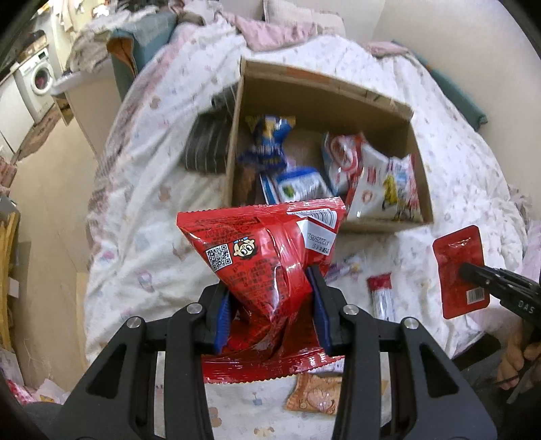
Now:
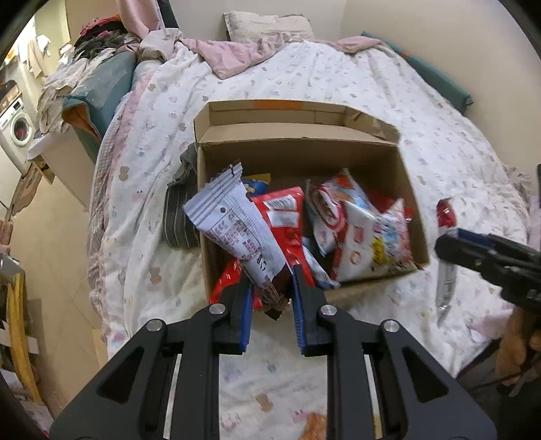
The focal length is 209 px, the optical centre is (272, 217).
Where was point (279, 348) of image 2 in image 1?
hidden
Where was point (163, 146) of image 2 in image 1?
[194, 91]
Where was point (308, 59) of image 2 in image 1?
[338, 51]
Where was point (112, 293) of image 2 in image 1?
[113, 209]
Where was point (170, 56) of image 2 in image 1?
[210, 23]
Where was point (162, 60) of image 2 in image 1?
[202, 25]
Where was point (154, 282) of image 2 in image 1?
[162, 199]
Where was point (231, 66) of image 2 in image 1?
[265, 43]
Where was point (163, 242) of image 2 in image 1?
[180, 165]
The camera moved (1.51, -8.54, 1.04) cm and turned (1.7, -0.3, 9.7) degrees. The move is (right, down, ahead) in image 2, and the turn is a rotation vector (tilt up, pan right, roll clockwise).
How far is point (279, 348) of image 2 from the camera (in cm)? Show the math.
In image 1: hidden, so can't triangulate
Estimated depth: about 23.0 cm
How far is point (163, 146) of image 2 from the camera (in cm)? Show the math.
In image 1: (194, 91)
Lens distortion: too large to triangulate
Estimated depth: about 36.7 cm
